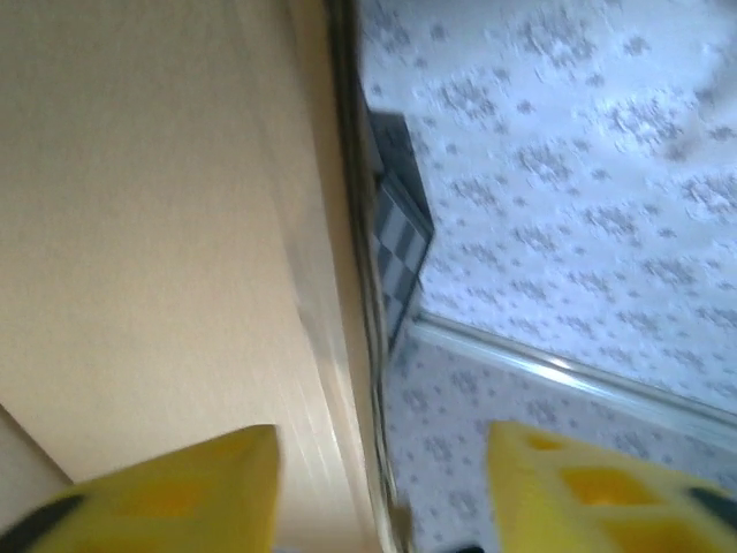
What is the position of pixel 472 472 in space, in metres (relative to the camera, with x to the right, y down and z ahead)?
(0.151, 0.300, 0.691)

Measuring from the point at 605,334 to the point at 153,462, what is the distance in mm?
625

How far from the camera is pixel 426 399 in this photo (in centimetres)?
76.3

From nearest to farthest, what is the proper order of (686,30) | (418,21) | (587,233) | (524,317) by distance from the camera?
(686,30)
(418,21)
(587,233)
(524,317)

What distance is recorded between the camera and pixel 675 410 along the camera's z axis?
64.5 centimetres

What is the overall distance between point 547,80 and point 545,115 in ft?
0.11

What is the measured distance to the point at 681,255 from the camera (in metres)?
0.41

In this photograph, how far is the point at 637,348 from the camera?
0.59 m

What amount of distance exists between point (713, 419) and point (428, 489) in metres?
0.42

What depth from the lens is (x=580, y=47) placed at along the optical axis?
289 mm

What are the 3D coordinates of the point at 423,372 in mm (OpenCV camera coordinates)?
(85, 166, 787)

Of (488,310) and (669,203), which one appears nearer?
(669,203)

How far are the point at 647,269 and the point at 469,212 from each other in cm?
18.6

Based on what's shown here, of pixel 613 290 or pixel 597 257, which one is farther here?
pixel 613 290

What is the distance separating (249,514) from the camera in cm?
7.4

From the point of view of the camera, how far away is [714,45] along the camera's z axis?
25.5cm

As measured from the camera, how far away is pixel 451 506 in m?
0.68
